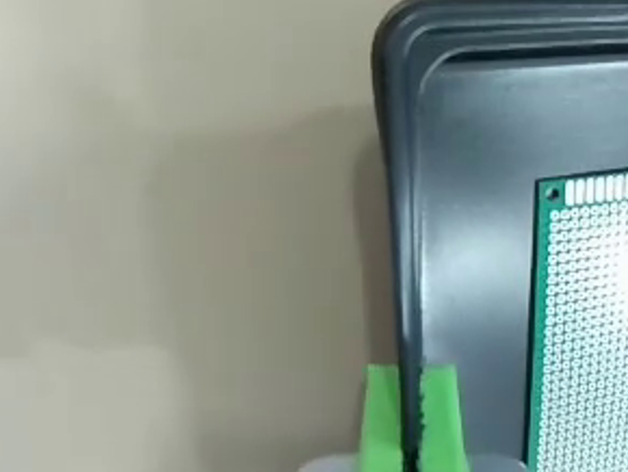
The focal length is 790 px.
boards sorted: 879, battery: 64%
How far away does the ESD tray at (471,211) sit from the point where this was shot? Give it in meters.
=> Around 0.146 m
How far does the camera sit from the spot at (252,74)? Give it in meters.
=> Around 0.158 m
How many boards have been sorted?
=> 879 boards.
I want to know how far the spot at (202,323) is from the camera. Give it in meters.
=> Around 0.174 m
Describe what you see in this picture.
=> A green perforated circuit board lies in a black tray on a beige surface, with bright green gripper fingertips at the tray's edge.
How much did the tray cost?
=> Can't tell from the photo.
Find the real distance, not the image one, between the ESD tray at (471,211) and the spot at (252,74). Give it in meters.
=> Around 0.052 m
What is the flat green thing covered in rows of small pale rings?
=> A perforated circuit board.
